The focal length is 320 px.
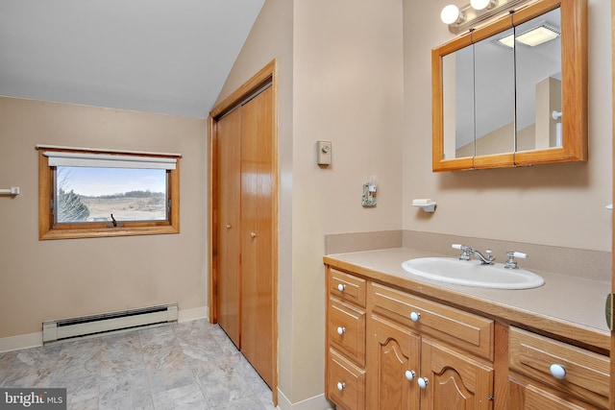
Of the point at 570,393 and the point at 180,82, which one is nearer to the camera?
the point at 570,393

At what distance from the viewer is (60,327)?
2.60 meters

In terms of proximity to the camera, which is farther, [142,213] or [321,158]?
[142,213]

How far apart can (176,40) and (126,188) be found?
1.39 metres

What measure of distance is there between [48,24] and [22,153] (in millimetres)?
1044

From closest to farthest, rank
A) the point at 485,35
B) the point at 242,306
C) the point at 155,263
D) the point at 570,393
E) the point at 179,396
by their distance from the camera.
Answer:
1. the point at 570,393
2. the point at 485,35
3. the point at 179,396
4. the point at 242,306
5. the point at 155,263

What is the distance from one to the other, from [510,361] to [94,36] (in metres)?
2.83

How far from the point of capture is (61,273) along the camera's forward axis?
2.63 m

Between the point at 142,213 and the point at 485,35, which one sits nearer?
the point at 485,35

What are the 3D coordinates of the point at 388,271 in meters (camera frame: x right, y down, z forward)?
(0.35, 0.29, 1.39)

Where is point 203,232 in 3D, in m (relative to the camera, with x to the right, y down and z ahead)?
(-1.03, 0.27, 3.18)

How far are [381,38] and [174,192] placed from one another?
2.21 m

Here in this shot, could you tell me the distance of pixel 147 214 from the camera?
3.01 metres

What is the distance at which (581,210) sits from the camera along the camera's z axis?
4.15 feet

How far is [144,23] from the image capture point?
2123 millimetres

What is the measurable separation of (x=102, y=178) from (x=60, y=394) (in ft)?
5.45

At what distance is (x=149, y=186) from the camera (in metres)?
3.01

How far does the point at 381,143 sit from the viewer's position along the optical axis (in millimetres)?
1964

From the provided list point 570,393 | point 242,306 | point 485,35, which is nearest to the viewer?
point 570,393

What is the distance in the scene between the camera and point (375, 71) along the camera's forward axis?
6.38ft

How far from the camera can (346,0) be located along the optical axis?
72.4 inches

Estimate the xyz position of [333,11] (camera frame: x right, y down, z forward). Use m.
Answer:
(0.15, -1.08, 1.80)

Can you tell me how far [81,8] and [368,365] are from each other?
2.58 m
